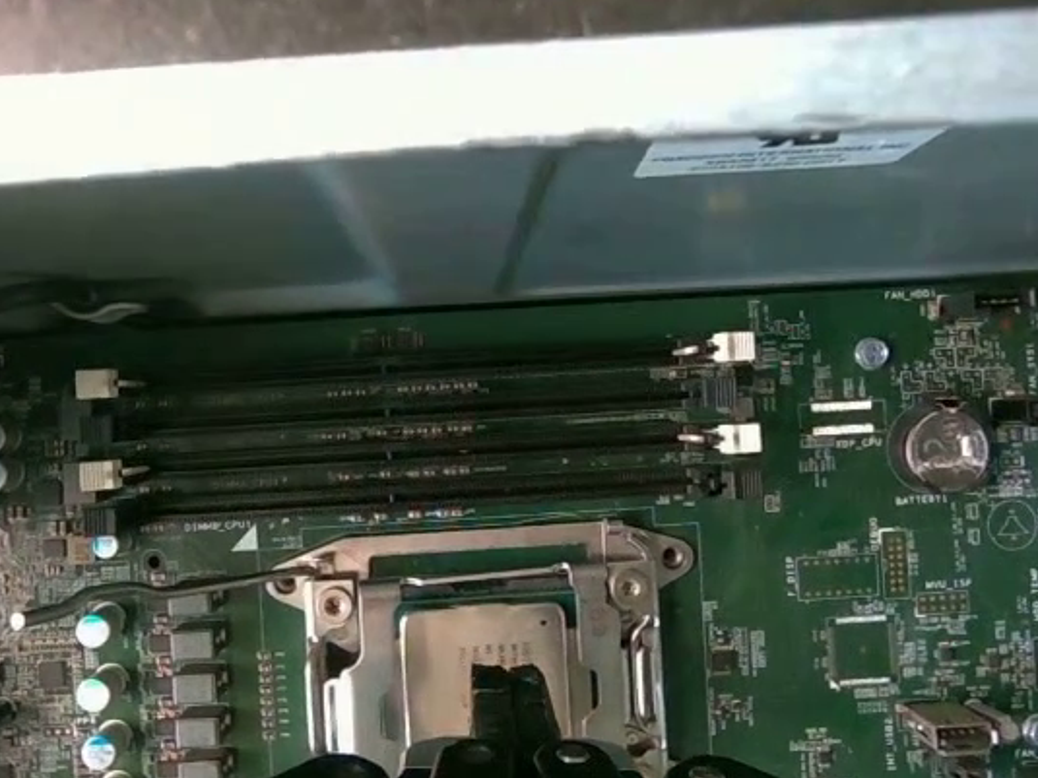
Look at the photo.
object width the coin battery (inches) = 0.9
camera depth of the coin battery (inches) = 7.1
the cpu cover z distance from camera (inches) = 7.2
